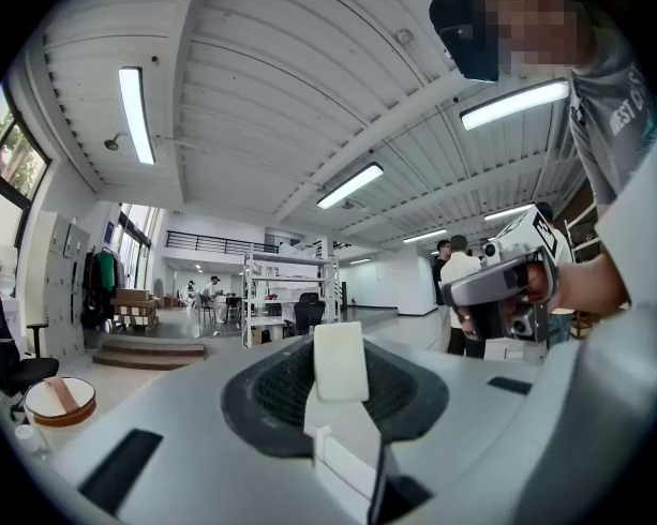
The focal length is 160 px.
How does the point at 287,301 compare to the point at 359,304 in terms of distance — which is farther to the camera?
the point at 359,304

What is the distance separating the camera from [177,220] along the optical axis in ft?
15.366

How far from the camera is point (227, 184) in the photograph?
2.314 metres

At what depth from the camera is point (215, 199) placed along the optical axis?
2691mm

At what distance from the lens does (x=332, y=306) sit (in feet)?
13.720

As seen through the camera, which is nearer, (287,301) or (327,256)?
(287,301)

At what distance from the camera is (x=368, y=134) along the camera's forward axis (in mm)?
1482

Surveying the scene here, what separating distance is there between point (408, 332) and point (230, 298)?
4883 millimetres

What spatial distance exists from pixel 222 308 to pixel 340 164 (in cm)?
423.8

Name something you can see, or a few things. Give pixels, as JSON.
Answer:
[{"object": "round white tub", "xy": [57, 402]}, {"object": "food", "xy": [340, 354]}]

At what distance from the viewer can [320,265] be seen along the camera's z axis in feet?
13.589

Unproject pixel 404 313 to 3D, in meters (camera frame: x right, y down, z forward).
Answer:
(2.856, 1.923, 5.660)

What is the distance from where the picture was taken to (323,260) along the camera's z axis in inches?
142.12

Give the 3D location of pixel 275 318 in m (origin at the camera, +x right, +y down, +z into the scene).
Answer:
(-1.033, 1.116, 3.032)

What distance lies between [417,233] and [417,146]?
3.580m

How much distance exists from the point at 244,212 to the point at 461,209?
199.40 inches

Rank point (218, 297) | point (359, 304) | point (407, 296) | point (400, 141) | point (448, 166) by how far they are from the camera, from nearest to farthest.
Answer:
1. point (400, 141)
2. point (448, 166)
3. point (218, 297)
4. point (407, 296)
5. point (359, 304)

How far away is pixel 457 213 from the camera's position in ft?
11.454
